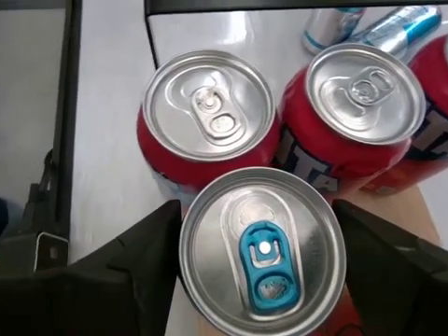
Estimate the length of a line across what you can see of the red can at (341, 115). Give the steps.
Real span ≈ 6.0 cm
Edges: (290, 81), (402, 155)
Span in the image = √((402 - 290)² + (155 - 81)²) = 134 px
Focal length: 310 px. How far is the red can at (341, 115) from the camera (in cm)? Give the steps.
Depth = focal length × real span / span in the image = 310 × 6.0 / 134 = 13.9 cm
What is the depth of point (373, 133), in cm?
12.8
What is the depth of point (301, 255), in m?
0.10
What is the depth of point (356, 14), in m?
0.31
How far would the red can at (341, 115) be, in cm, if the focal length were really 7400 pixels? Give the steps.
Depth = focal length × real span / span in the image = 7400 × 6.0 / 134 = 331.3 cm
